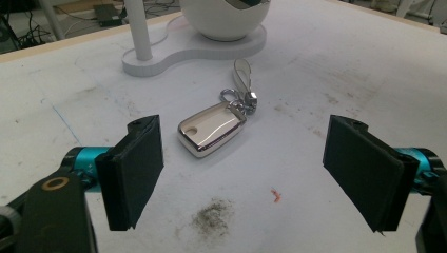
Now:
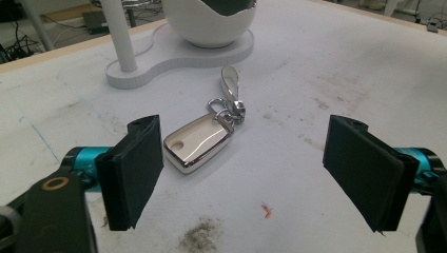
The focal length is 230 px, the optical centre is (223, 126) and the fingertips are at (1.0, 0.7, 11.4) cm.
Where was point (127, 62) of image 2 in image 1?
[143, 51]
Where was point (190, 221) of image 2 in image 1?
[202, 202]
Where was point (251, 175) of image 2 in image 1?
[261, 162]
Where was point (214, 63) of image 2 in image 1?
[227, 56]
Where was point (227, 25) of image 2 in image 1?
[241, 19]
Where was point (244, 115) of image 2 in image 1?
[256, 106]
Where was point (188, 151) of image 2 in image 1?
[201, 136]
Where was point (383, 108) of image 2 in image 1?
[392, 105]
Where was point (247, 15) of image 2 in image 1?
[260, 10]
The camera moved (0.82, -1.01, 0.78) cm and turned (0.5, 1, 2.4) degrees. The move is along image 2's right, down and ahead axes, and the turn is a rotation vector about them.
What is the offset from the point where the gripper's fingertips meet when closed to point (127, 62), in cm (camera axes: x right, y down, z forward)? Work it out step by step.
Match in image 1: (143, 51)
Lens distortion: small
Corrected for the turn = (143, 51) rotated by (-0.5, -1, -2.4) degrees = (136, 56)
Parallax in x = 136 - 127 = 9 px, too small to triangulate
Depth by eye ≈ 28.7 cm
Right of the camera ≈ -12.2 cm
Down from the camera ≈ -8.0 cm
Offset = (right, down, depth) - fingertips = (-12.2, -8.0, 28.7) - (1.0, 0.7, 11.4) = (-13.2, -8.7, 17.3) cm
Would closing now pinch that exact spot? no
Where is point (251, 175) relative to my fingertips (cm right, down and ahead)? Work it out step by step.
Match in image 1: (261, 162)
Lens distortion: small
Corrected for the turn = (261, 162) rotated by (-0.5, -1, -2.4) degrees = (258, 162)
Parallax in y = 162 - 175 = -13 px
Pixels from centre = 162 - 126 = 36 px
Depth = (focal length · move down - pixels from centre · move ahead) / parallax = (230 · (-1.01) - 36 · 0.78) / (-13) = (-232.3 - 28.08) / (-13) = -260.38 / (-13) = 20.0 cm
Right of the camera = (x - centre x) · depth / focal length = (251 - 223) · 20.0 / 230 = 2.4 cm
Down from the camera = (y - centre y) · depth / focal length = (175 - 126) · 20.0 / 230 = 4.3 cm
Offset = (right, down, depth) - fingertips = (2.4, 4.3, 20.0) - (1.0, 0.7, 11.4) = (1.4, 3.6, 8.6) cm
Would closing now pinch that exact spot? no
